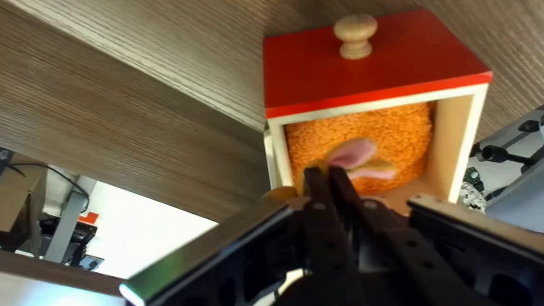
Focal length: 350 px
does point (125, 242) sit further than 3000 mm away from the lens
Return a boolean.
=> false
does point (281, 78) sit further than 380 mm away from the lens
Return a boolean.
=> false
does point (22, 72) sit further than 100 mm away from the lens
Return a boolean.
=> true
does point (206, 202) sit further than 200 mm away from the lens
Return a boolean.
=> true
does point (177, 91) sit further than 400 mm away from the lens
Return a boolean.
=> false
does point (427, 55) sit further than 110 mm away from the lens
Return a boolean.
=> true
